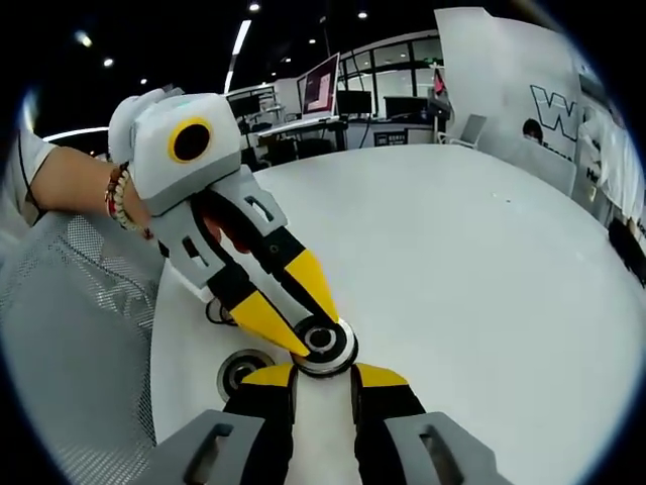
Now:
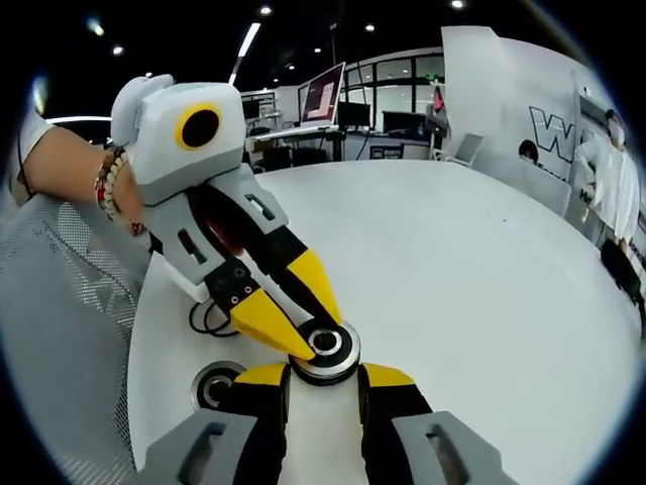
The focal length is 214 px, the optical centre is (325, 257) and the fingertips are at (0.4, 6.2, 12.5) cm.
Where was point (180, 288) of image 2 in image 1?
[188, 290]
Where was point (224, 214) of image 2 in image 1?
[227, 217]
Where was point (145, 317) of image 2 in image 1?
[165, 316]
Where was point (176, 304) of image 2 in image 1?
[192, 301]
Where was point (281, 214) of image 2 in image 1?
[279, 215]
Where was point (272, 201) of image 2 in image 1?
[271, 202]
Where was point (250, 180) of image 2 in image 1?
[250, 181]
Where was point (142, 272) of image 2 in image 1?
[158, 273]
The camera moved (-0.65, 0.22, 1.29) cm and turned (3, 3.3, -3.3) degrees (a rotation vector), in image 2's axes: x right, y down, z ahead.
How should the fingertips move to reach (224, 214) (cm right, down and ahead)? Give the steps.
Same point in image 1: (227, 217)
Lens distortion: small
With the camera's turn undone = (227, 217) rotated by (-3, -3.3, 3.3) degrees = (215, 222)
Parallax in x = 215 - 224 = -9 px, too small to triangulate
Estimated depth ≈ 13.3 cm
Right of the camera ≈ -6.9 cm
Down from the camera ≈ -2.9 cm
From the fingertips = (right, down, depth) - fingertips = (-6.9, -2.9, 13.3) - (0.4, 6.2, 12.5) = (-7.3, -9.1, 0.8) cm
If I closed now, would that point be between the fingertips? no
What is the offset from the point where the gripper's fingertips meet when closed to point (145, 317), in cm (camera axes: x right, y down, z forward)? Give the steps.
Same point in image 1: (165, 316)
Lens distortion: too large to triangulate
Estimated depth ≈ 14.2 cm
Right of the camera ≈ -16.8 cm
Down from the camera ≈ 5.7 cm
From the fingertips = (right, down, depth) - fingertips = (-16.8, 5.7, 14.2) - (0.4, 6.2, 12.5) = (-17.2, -0.5, 1.7) cm
If I closed now, would that point be between the fingertips? no
